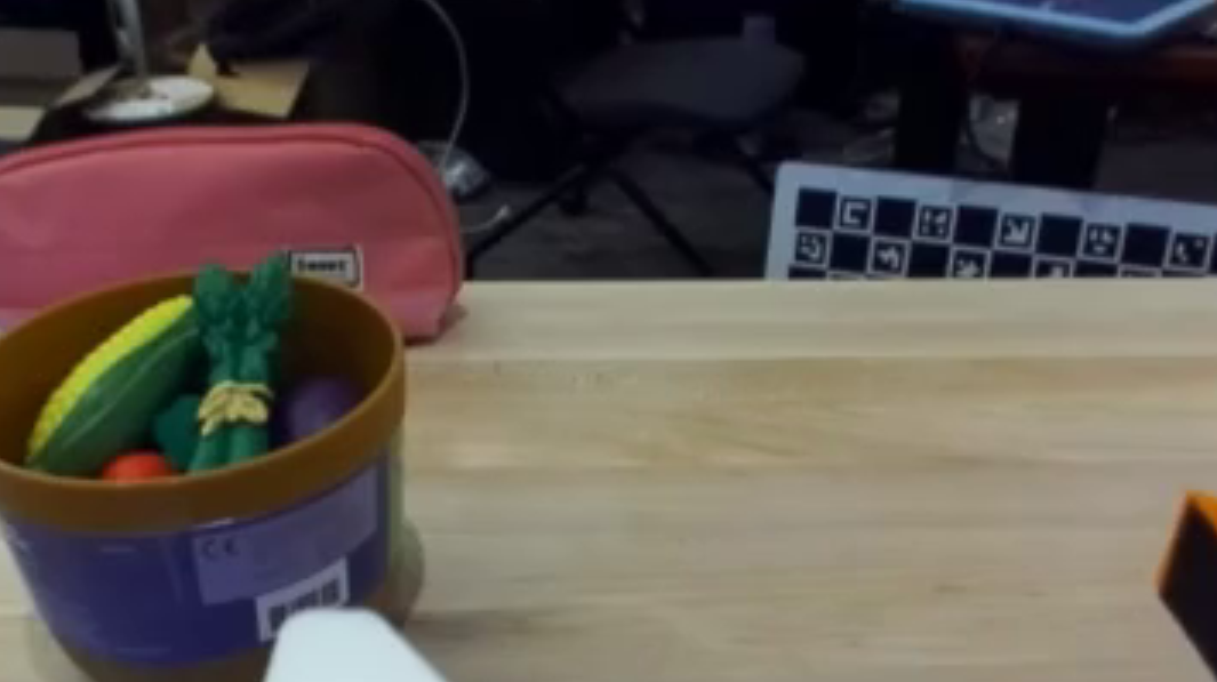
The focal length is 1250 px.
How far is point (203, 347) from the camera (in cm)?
42.0
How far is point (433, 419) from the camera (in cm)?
55.3
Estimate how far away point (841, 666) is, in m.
0.421
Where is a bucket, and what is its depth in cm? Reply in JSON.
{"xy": [190, 543], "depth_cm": 35.4}
